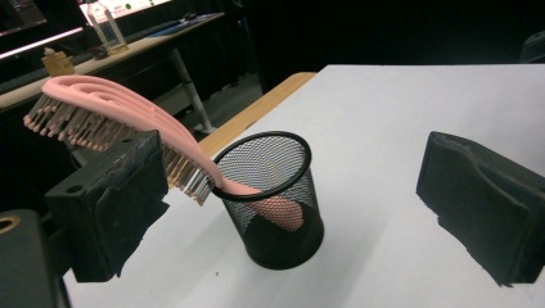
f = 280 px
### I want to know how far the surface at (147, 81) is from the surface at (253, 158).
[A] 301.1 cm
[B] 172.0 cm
B

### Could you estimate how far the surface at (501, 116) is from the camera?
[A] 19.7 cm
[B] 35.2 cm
B

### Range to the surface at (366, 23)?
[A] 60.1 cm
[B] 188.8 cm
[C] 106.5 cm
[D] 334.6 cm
C

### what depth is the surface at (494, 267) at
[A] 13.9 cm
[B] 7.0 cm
B

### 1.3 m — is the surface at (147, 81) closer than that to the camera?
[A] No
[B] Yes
A

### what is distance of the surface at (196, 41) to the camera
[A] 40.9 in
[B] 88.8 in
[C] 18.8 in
B

